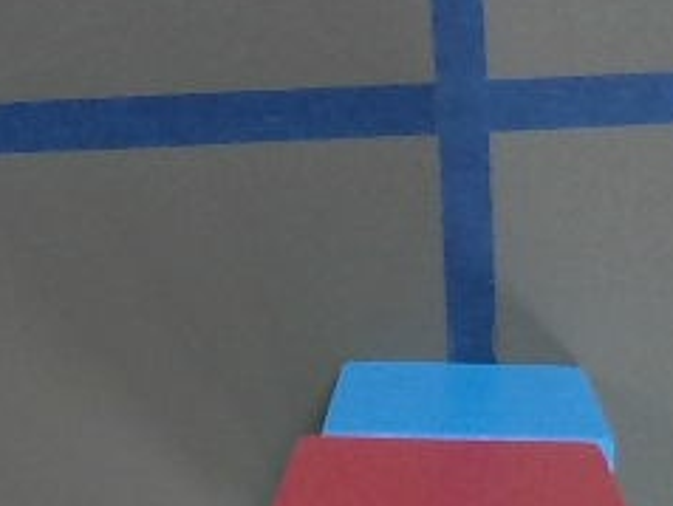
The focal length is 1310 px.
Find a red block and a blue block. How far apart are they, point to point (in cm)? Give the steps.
Red block: pixel (360, 496), depth ≈ 18.2 cm
Blue block: pixel (439, 399), depth ≈ 23.3 cm
Difference in the image plane ≈ 1.3 cm
Depth difference = 23.3 − 18.2 = 5.1 cm
Straight-line distance = √(difference in the image plane² + depth difference²) = √(1.3² + 5.1²) = 5.3 cm
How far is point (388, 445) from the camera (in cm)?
20.0
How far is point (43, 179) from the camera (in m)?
0.254
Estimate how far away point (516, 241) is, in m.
0.257
